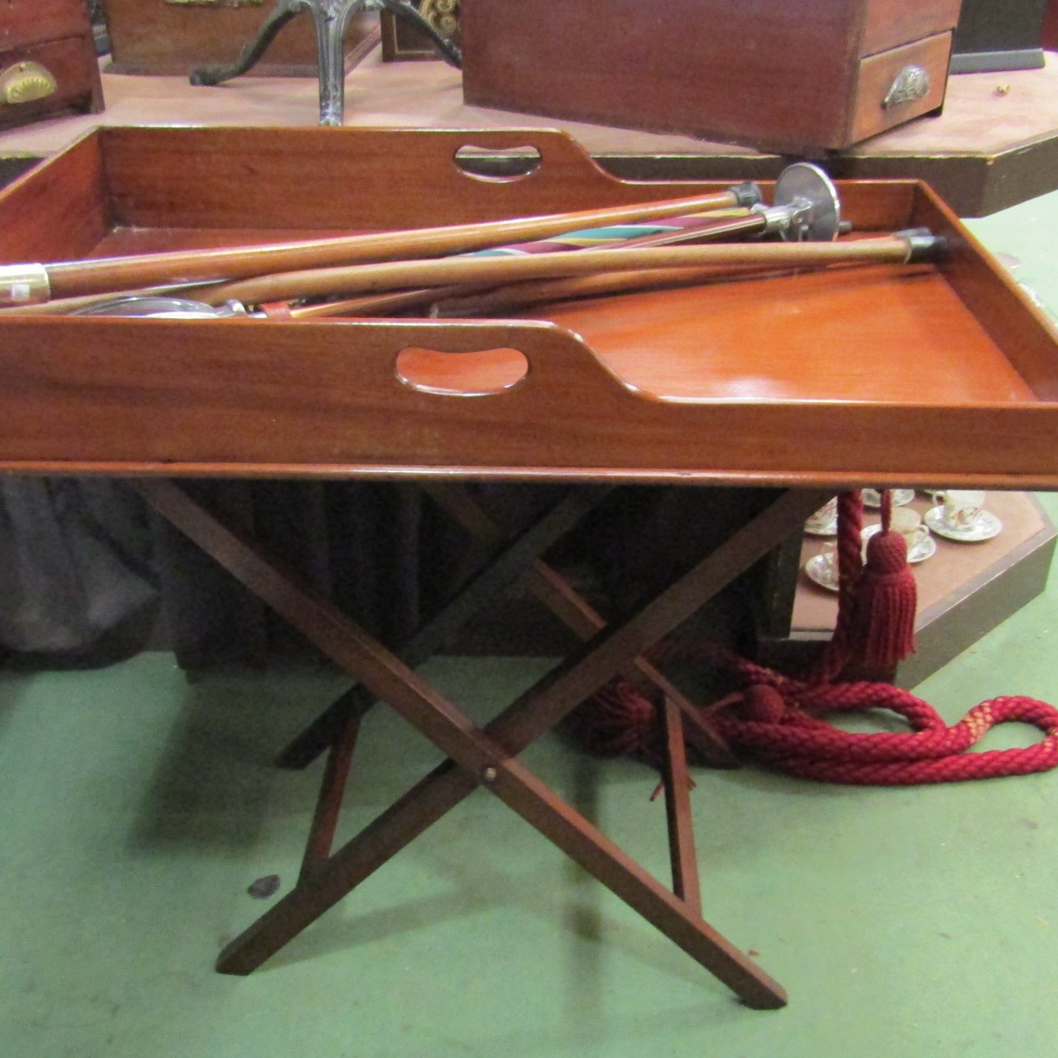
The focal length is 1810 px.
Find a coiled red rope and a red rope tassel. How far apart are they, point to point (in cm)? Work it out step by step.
Coiled red rope: at (818, 743), depth ≈ 188.0 cm
Red rope tassel: at (885, 600), depth ≈ 179.9 cm
Gap in the image plane ≈ 16.0 cm
Depth gap = 188.0 - 179.9 = 8.1 cm
Distance = √(gap in the image plane² + depth gap²) = √(16.0² + 8.1²) = 17.9 cm
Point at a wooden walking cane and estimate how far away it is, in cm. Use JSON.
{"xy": [275, 258], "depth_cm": 138.1}
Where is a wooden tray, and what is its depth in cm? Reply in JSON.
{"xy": [583, 358], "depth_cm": 124.3}
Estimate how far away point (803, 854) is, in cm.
180.0
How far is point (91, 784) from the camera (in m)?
1.905
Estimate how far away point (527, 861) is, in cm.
180.0
